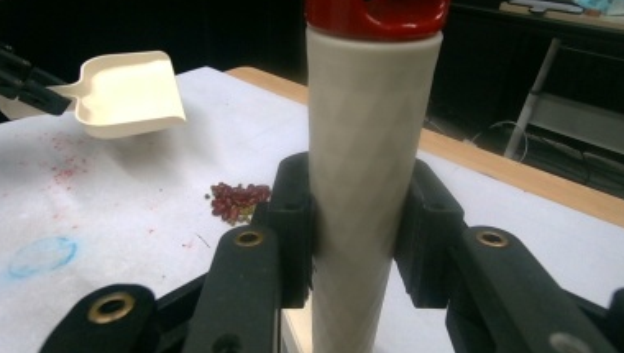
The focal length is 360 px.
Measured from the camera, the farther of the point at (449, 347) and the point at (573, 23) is the point at (573, 23).
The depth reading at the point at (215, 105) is 55.9 cm.
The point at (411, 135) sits 7.4 cm from the camera.
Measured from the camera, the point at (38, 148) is 44.4 cm away.
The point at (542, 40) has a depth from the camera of 137.2 cm.
